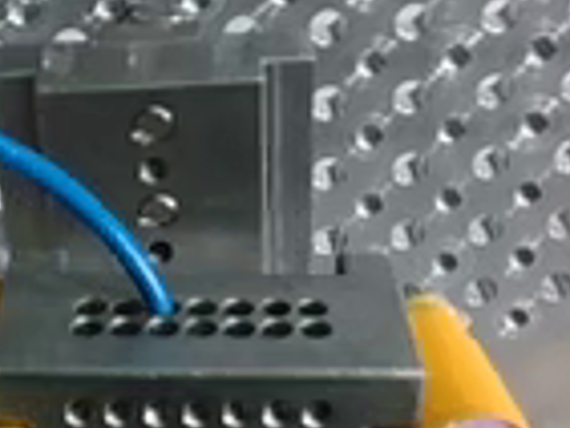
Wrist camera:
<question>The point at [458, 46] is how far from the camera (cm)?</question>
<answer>About 28.8 centimetres from the camera.</answer>
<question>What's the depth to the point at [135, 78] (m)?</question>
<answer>Looks like 0.159 metres.</answer>
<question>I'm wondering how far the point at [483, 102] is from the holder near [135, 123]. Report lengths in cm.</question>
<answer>They're about 15.3 centimetres apart.</answer>
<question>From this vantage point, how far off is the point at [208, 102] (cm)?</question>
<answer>It's roughly 15.9 centimetres from the lens.</answer>
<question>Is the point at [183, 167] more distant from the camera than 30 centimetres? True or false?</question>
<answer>False</answer>
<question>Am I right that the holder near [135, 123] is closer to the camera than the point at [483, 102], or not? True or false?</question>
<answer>True</answer>
